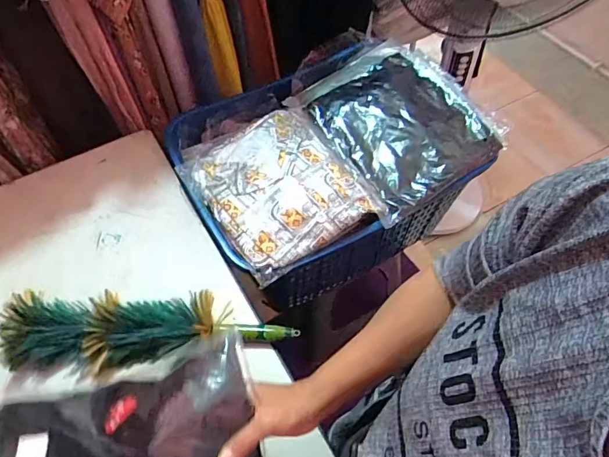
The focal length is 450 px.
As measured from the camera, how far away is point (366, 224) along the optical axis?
75.7 centimetres

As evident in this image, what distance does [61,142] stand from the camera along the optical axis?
1.006 m

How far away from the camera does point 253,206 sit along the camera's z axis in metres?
0.754

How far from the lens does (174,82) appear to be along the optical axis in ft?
3.413

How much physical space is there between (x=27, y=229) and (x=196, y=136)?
356 mm

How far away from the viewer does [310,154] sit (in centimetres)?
79.1

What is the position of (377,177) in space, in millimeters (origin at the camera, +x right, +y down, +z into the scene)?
(129, -90, 797)

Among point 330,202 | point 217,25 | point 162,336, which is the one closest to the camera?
point 162,336

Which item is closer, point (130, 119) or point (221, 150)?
point (221, 150)

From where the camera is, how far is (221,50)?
1.013 m

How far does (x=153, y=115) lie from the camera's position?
1.053 metres

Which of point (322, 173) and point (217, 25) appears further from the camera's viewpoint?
point (217, 25)

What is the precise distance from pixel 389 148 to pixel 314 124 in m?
0.148

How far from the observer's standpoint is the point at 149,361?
645 millimetres

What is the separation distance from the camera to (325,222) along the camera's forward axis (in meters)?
0.727

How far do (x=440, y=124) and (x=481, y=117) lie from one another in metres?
0.076

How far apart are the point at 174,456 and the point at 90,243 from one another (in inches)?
18.20

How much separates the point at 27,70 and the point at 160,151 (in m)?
0.295

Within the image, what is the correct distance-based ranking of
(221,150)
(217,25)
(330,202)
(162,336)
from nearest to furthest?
(162,336)
(330,202)
(221,150)
(217,25)

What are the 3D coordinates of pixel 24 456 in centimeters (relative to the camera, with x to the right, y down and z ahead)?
(-29.5, 24.0, 47.4)

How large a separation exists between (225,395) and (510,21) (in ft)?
3.231

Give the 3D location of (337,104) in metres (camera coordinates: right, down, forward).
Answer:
(0.064, -0.238, 0.866)

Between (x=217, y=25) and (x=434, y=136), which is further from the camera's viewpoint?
(x=217, y=25)
